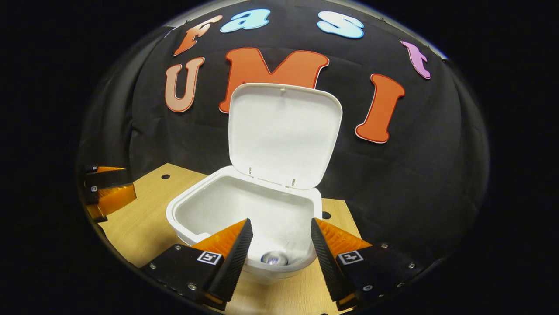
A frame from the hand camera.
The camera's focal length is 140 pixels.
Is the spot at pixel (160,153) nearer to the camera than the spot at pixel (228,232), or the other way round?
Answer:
spot at pixel (228,232)
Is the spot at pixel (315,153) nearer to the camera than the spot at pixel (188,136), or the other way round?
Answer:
spot at pixel (315,153)
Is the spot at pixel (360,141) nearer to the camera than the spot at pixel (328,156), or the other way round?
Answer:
spot at pixel (328,156)
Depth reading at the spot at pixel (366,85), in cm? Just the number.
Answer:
32.5
